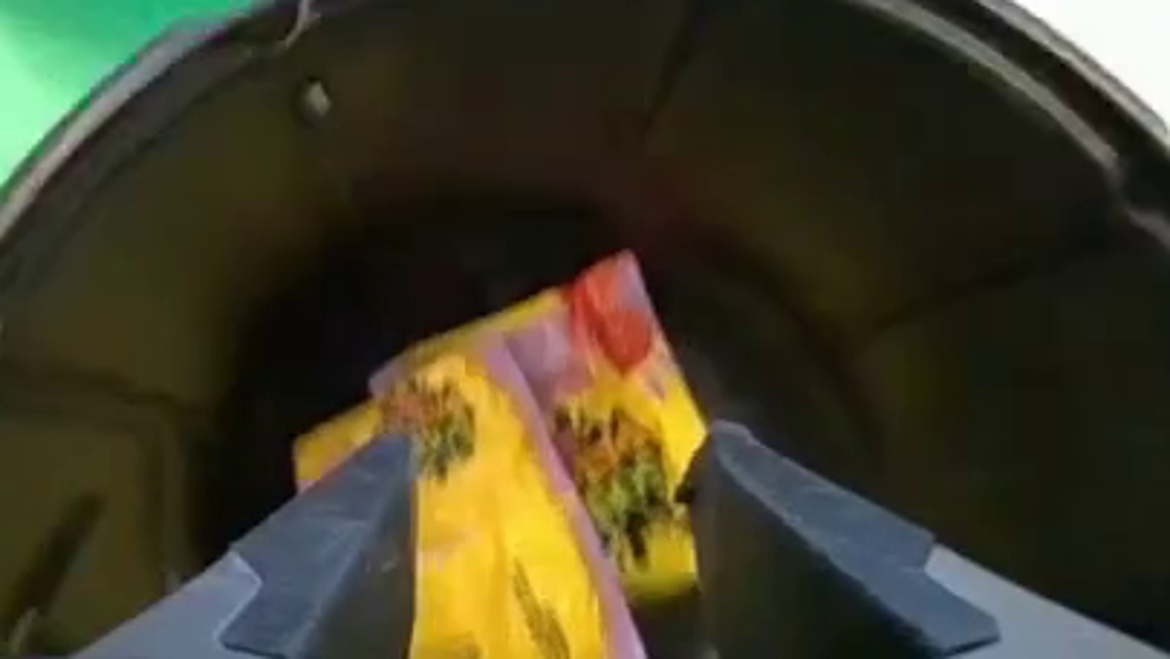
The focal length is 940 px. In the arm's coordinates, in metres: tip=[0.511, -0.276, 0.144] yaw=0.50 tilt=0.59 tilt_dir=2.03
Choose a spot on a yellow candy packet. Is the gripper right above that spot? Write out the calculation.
Yellow candy packet: at (527, 637)
Spot straight below the gripper: (512, 499)
Gap right in the picture ≈ 0.004 m
Gap up in the picture ≈ -0.031 m
Picture right, in the arm's axes = (cos(yaw), sin(yaw)) = (cos(0.50), sin(0.50)) = (0.878, 0.479)
Picture up, in the arm's axes = (-sin(yaw), cos(yaw)) = (-0.479, 0.878)
Move = gap right * picture right + gap up * picture up = 0.004 * (0.878, 0.479) + (-0.031) * (-0.479, 0.878) = (0.018, -0.025) m
New position = tip + move = (0.511, -0.276) + (0.018, -0.025) = (0.529, -0.301) m
Distance to move = sqrt(0.018^2 + (-0.025)^2) = 0.031 m
Lined up (within 0.02 m)? 0.031 >= 0.02, so no
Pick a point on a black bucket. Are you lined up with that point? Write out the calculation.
Black bucket: at (538, 85)
Spot straight below the gripper: (512, 499)
Gap right in the picture ≈ 0.001 m
Gap up in the picture ≈ 0.066 m
Picture right, in the arm's axes = (cos(yaw), sin(yaw)) = (cos(0.50), sin(0.50)) = (0.878, 0.479)
Picture up, in the arm's axes = (-sin(yaw), cos(yaw)) = (-0.479, 0.878)
Move = gap right * picture right + gap up * picture up = 0.001 * (0.878, 0.479) + 0.066 * (-0.479, 0.878) = (-0.031, 0.058) m
New position = tip + move = (0.511, -0.276) + (-0.031, 0.058) = (0.480, -0.218) m
Distance to move = sqrt((-0.031)^2 + 0.058^2) = 0.066 m
Lined up (within 0.02 m)? 0.066 >= 0.02, so no
